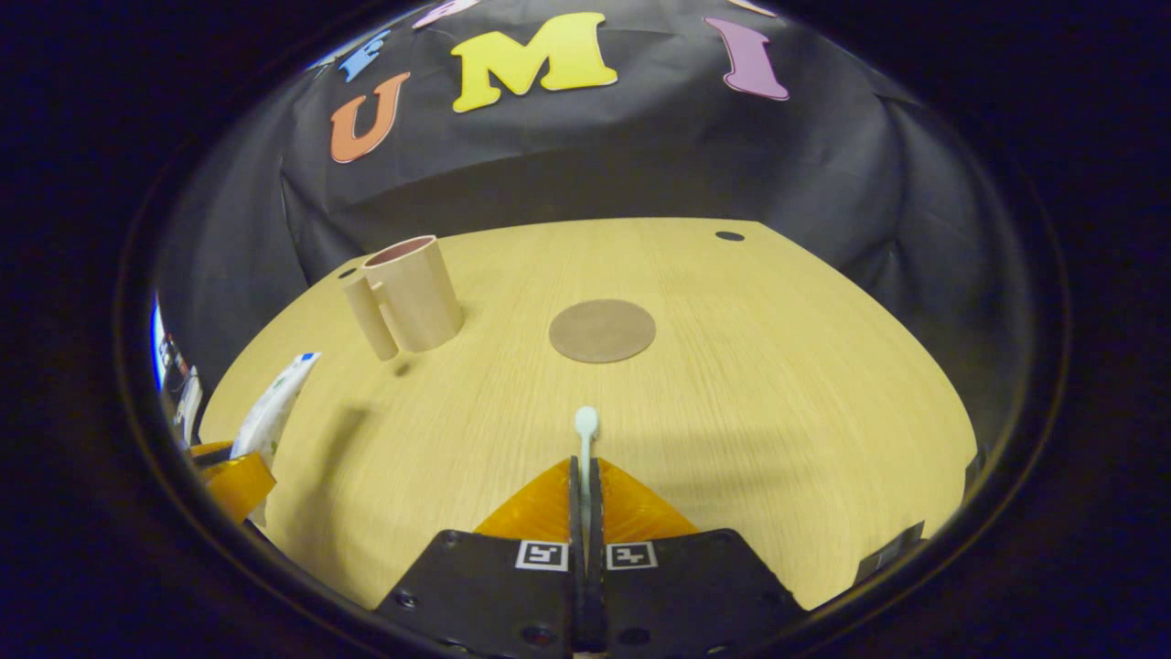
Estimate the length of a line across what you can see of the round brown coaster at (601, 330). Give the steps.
Actual span ≈ 9.3 cm
Edge pixels: (549, 331), (655, 331)
Span in the image = 655 − 549 = 106 px
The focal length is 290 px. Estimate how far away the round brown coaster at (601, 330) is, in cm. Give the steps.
Distance = focal length × actual span ÷ span in the image = 290 × 9.3 ÷ 106 = 25.4 cm
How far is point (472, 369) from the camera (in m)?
0.224
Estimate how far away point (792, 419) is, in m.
0.158
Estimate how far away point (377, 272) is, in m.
0.184
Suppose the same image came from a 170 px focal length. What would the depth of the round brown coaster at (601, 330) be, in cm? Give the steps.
Distance = focal length × actual span ÷ span in the image = 170 × 9.3 ÷ 106 = 14.9 cm
